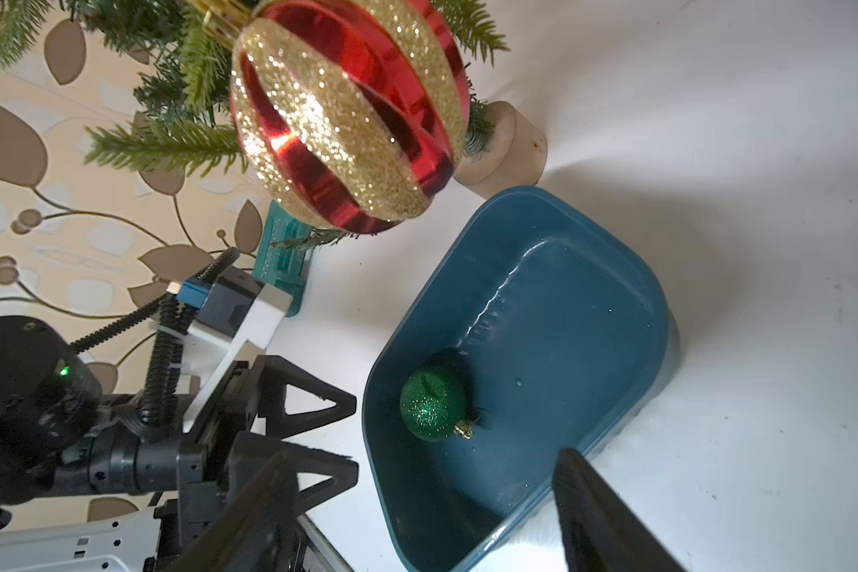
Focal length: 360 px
Destination is the glittery green ball at (432, 403). Moving the red-and-gold ball at (350, 97) there: closer to the camera or farther from the camera?
(A) closer
(B) farther
(B)
Can you tell me if the glittery green ball at (432, 403) is narrow enough for a gripper that opens to 1.5 inches?
(A) Yes
(B) No
(B)
If someone slid the red-and-gold ball at (350, 97) over to the glittery green ball at (432, 403), would it travel up or down in the frame?
(A) up
(B) down
(B)
